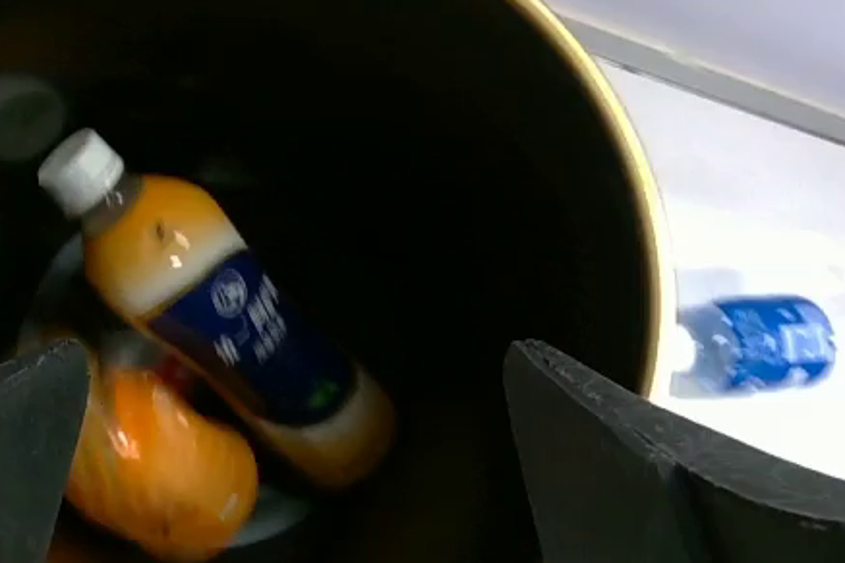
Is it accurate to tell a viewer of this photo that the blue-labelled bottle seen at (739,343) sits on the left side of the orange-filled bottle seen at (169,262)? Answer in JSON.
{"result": "no"}

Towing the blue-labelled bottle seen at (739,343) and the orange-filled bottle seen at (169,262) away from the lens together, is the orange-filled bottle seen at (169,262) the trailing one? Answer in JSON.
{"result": "yes"}

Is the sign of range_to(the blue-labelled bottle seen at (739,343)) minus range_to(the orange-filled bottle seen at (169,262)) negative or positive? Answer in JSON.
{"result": "positive"}

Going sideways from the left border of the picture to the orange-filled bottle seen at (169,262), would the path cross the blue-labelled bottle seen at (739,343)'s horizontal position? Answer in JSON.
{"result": "no"}

